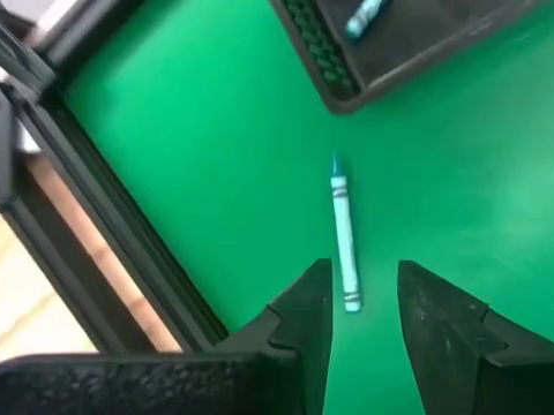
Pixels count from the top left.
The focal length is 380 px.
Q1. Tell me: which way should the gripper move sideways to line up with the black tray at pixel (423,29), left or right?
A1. right

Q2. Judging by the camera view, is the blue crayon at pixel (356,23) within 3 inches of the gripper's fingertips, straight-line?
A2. No

